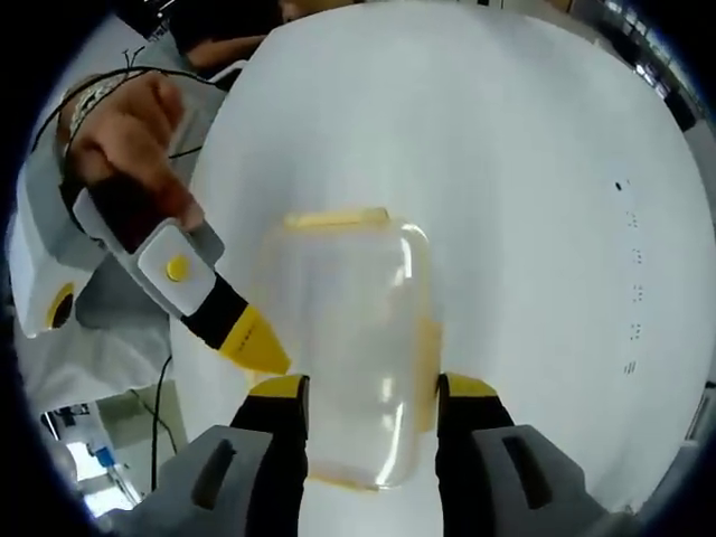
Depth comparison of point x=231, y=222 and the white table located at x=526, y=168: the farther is point x=231, y=222.
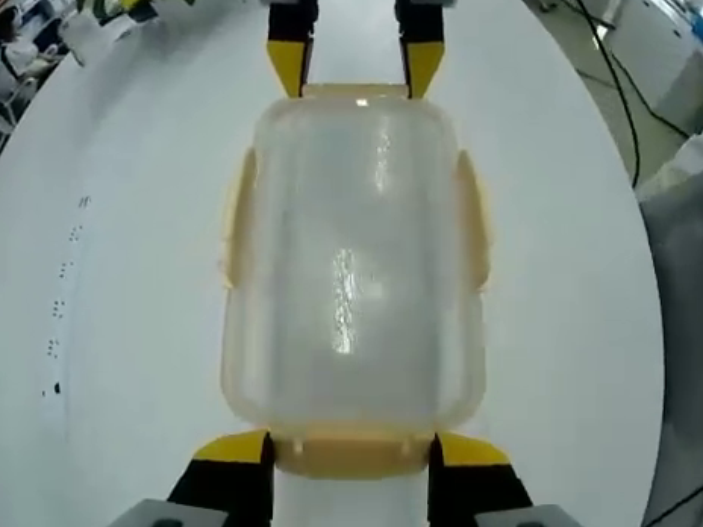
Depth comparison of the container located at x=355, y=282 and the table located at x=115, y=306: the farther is the table.
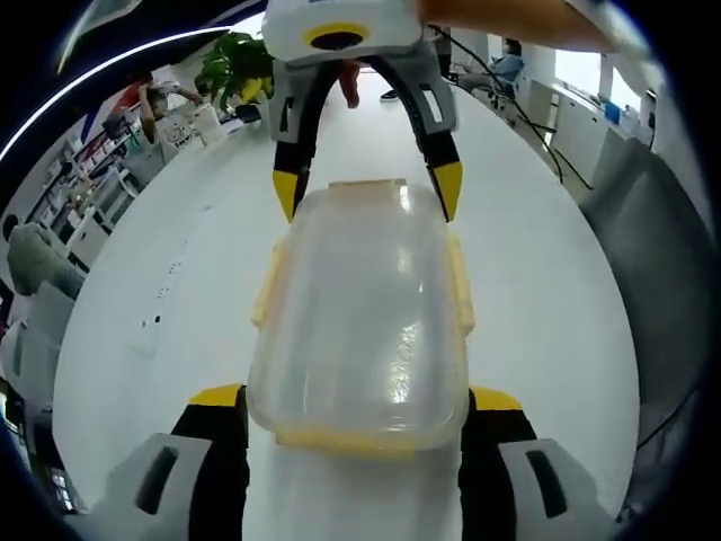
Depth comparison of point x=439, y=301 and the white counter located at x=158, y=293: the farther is the white counter located at x=158, y=293.
